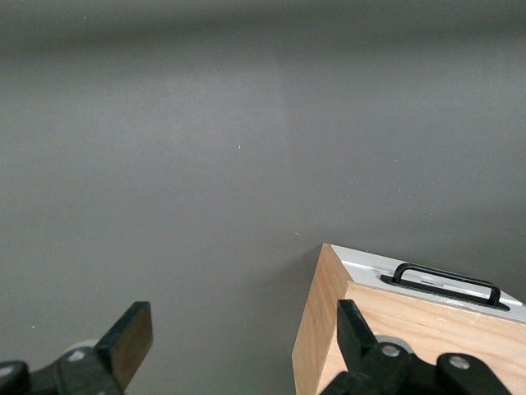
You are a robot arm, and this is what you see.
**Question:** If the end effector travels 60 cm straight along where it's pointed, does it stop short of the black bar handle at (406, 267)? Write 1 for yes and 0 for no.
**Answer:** 0

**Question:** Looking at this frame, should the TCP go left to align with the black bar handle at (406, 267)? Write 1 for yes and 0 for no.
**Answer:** 0

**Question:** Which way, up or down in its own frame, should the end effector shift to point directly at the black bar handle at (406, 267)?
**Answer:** down

